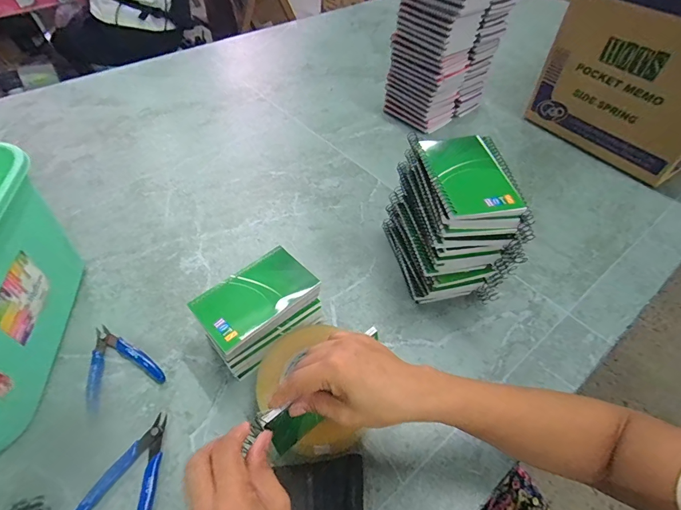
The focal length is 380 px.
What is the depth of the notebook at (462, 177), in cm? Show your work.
Endpoints: (411, 142), (525, 210)
Real span ≈ 15.0 cm
Apparent span = √((525 - 411)² + (210 - 142)²) = 133 px
Distance from the camera = focal length × real span / apparent span = 380 × 15.0 / 133 = 42.9 cm
